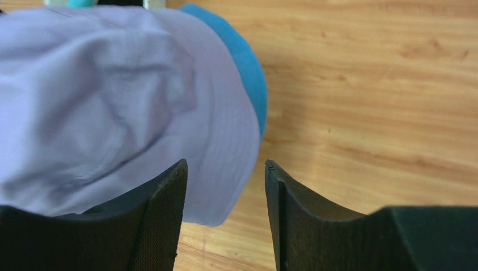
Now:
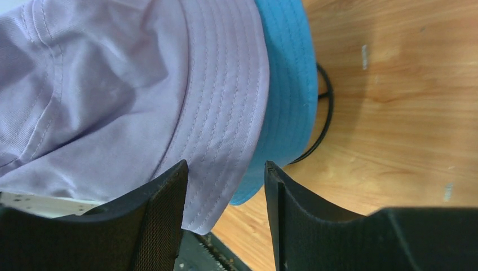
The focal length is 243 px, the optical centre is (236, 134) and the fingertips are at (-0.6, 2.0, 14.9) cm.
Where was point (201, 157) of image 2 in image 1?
[221, 170]
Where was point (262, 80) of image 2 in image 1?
[254, 117]
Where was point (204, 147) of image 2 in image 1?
[223, 161]
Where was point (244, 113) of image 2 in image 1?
[248, 138]
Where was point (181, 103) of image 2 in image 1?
[208, 128]
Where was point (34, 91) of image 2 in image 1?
[107, 110]
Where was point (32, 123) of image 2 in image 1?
[111, 141]
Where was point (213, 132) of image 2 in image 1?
[230, 151]
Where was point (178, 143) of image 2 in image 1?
[207, 158]
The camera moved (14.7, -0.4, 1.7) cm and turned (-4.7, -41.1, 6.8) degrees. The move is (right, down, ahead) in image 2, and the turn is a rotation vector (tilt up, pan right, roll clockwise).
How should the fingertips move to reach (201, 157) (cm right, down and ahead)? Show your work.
In image 1: (221, 170)
Lens distortion: small
Corrected for the turn = (221, 170) rotated by (4.7, 41.1, -6.8) degrees = (426, 145)
Disparity in x = 426 - 201 = 225 px
Pixels from centre = 426 - 236 = 190 px
Depth = (focal length * move right - pixels from centre * move ahead) / disparity = (243 * 14.7 - 190 * 1.7) / 225 = (3572.1 - 323) / 225 = 3249.1 / 225 = 14.4 cm
Right of the camera = (x - centre x) * depth / focal length = (201 - 236) * 14.4 / 243 = -2.1 cm
Down from the camera = (y - centre y) * depth / focal length = (157 - 134) * 14.4 / 243 = 1.4 cm
From the fingertips = (right, down, depth) - fingertips = (-2.1, 1.4, 14.4) - (-0.6, 2.0, 14.9) = (-1.5, -0.6, -0.5) cm
Would the fingertips close on that exact spot? yes
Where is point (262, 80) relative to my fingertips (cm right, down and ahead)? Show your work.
In image 1: (254, 117)
Lens distortion: small
Corrected for the turn = (254, 117) rotated by (4.7, 41.1, -6.8) degrees = (478, 68)
Disparity in x = 478 - 262 = 216 px
Pixels from centre = 478 - 236 = 242 px
Depth = (focal length * move right - pixels from centre * move ahead) / disparity = (243 * 14.7 - 242 * 1.7) / 216 = (3572.1 - 411.4) / 216 = 3160.7 / 216 = 14.6 cm
Right of the camera = (x - centre x) * depth / focal length = (262 - 236) * 14.6 / 243 = 1.6 cm
Down from the camera = (y - centre y) * depth / focal length = (80 - 134) * 14.6 / 243 = -3.2 cm
From the fingertips = (right, down, depth) - fingertips = (1.6, -3.2, 14.6) - (-0.6, 2.0, 14.9) = (2.2, -5.2, -0.3) cm
Would the fingertips close on that exact spot? no
